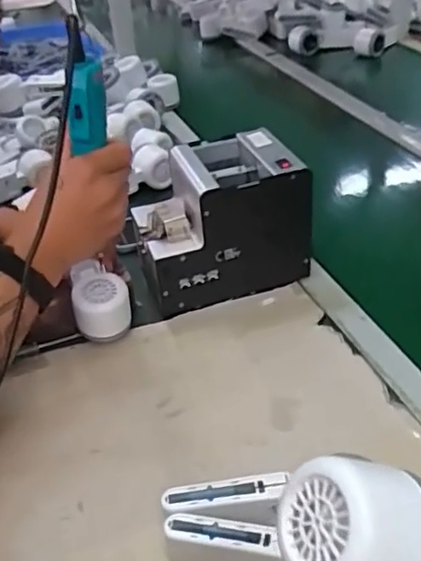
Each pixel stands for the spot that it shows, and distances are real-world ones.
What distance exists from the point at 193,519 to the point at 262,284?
0.333 metres

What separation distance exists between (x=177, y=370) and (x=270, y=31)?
114.6 cm

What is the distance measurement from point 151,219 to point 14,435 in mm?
270

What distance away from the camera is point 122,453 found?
21.32 inches

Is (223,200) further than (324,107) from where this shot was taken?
No

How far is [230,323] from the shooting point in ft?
2.219

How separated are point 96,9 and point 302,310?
5.426 feet

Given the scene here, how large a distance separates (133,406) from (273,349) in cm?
15.8

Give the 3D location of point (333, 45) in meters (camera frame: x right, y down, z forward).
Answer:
(0.287, -0.544, 1.472)

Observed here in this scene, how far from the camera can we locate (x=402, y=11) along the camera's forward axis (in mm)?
1545

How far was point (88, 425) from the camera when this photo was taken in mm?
568

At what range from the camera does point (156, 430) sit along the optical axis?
1.845 feet

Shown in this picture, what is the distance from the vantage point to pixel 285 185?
0.646 meters

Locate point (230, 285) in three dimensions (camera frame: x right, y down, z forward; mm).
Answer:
(23, 6, 701)

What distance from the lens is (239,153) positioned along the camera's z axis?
0.732m

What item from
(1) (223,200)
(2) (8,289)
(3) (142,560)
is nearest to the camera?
(3) (142,560)

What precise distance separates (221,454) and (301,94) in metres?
1.320

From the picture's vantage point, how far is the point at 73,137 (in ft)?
1.859

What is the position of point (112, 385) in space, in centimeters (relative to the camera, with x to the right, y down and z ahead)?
(-9.8, 10.6, 60.8)

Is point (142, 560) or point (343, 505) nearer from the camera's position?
point (343, 505)

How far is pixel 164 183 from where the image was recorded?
0.931 meters

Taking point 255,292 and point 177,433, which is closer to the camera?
point 177,433

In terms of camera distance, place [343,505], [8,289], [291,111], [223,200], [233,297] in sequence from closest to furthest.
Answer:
[343,505] < [8,289] < [223,200] < [233,297] < [291,111]
